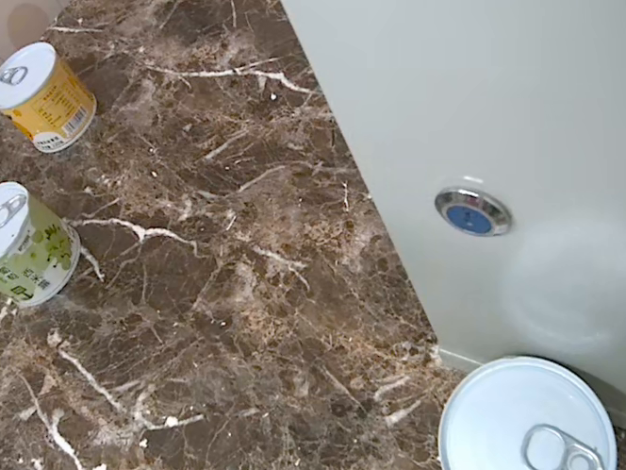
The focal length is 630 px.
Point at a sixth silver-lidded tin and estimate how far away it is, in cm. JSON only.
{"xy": [523, 428], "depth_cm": 28.6}
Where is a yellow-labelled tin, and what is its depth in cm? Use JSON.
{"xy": [39, 93], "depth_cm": 57.4}
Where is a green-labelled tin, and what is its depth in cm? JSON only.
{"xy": [14, 243], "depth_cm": 48.2}
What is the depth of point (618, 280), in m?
0.214
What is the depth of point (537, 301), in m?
0.255
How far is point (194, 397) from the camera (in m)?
0.427
